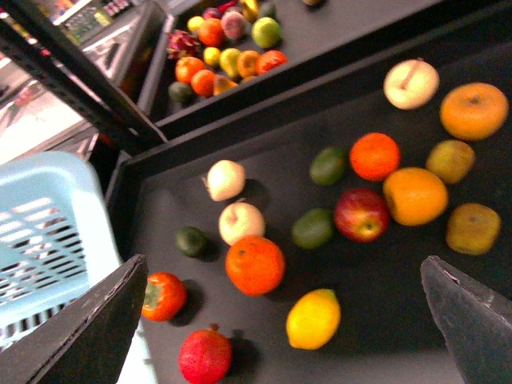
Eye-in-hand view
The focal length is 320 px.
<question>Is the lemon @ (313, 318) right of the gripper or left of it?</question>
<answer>It's right for the lemon @ (313, 318).</answer>
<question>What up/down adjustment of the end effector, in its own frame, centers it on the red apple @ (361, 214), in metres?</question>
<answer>Move 0.187 metres down.</answer>
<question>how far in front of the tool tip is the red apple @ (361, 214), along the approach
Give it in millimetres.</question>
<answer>316 millimetres.</answer>
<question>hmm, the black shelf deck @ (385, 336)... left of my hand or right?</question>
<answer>Right, I think.</answer>
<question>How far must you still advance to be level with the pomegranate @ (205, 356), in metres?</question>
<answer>The pomegranate @ (205, 356) is 0.205 metres ahead.</answer>
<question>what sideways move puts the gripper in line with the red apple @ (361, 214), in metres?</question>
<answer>0.146 metres right, roughly.</answer>
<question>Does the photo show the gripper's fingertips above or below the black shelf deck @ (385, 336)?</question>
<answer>The gripper's fingertips appear above the black shelf deck @ (385, 336) in the photo.</answer>
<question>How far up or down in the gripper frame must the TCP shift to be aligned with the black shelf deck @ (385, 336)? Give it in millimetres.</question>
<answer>Shift 307 millimetres down.</answer>
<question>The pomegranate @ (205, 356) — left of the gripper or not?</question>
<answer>yes</answer>
